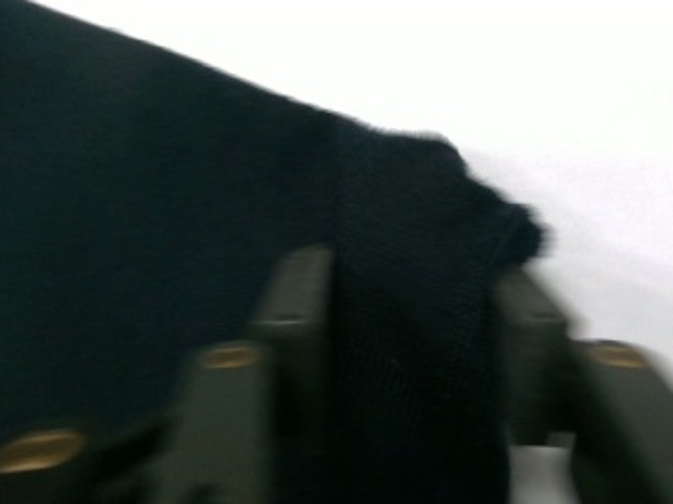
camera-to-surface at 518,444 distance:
7 centimeters
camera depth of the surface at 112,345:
10 centimeters
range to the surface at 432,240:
9 centimeters
